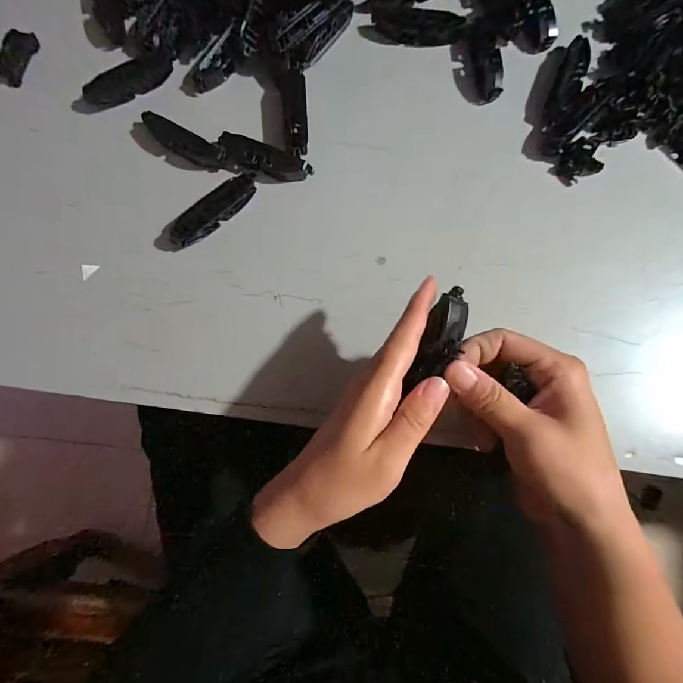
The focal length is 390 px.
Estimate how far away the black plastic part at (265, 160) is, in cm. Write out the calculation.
Edge pixels: (217, 140), (313, 173)
Real size ≈ 8.2 cm
Size in pixels = sqrt((313 - 217)^2 + (173 - 140)^2) = 102 px
Depth = focal length * real size / size in pixels = 390 * 8.2 / 102 = 31.4 cm
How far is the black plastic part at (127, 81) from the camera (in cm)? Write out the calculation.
Edge pixels: (85, 101), (173, 60)
Real size ≈ 7.9 cm
Size in pixels = sqrt((173 - 85)^2 + (101 - 60)^2) = 97 px
Depth = focal length * real size / size in pixels = 390 * 7.9 / 97 = 31.8 cm
